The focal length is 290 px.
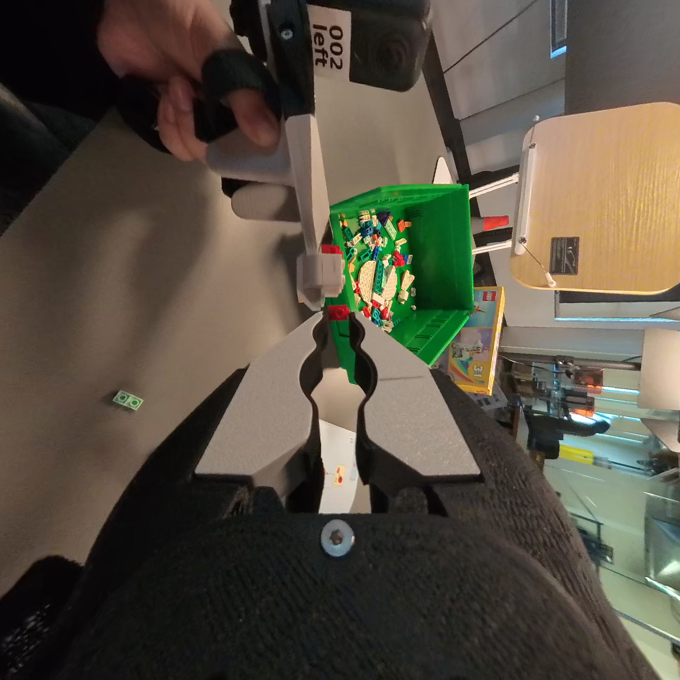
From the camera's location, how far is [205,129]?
0.151 metres

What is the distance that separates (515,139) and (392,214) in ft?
8.409

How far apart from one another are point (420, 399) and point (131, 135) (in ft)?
0.834

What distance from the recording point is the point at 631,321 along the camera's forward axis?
159.58 inches

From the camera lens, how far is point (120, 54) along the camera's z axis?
155 millimetres

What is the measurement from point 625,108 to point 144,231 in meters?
0.780

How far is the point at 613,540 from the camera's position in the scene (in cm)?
449.4

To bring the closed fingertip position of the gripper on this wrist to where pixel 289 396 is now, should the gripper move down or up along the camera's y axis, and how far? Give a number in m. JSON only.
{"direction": "down", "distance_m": 0.030}

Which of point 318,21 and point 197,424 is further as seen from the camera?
point 318,21

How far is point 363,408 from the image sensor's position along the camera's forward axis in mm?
81

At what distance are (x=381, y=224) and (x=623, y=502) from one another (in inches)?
267.32

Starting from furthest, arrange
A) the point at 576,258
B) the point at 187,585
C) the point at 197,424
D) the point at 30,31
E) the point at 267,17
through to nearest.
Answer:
1. the point at 576,258
2. the point at 30,31
3. the point at 267,17
4. the point at 197,424
5. the point at 187,585

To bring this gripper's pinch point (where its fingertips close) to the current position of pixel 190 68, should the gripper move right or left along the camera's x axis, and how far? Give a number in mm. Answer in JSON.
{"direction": "left", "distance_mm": 80}

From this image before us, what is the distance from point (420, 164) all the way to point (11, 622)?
681 millimetres

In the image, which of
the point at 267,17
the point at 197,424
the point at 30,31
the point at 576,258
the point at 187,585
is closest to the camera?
the point at 187,585

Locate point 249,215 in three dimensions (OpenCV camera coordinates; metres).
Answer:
(-0.057, -0.079, 0.181)

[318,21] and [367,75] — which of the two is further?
[367,75]

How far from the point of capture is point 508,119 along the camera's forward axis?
2214 mm

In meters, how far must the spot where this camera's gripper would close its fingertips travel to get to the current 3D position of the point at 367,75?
0.182

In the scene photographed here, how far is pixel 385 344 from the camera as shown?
0.108 m

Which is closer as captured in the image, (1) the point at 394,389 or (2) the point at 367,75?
(1) the point at 394,389

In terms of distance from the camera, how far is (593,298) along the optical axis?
1.893 metres

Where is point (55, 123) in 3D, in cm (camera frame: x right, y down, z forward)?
(-26.0, -19.8, 26.0)

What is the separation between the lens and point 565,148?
20.57 inches

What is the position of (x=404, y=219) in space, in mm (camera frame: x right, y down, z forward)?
(115, -212, 503)

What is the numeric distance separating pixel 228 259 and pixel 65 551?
23.0 centimetres

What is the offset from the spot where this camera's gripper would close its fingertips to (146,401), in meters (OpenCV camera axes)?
(-0.143, 0.059, 0.057)
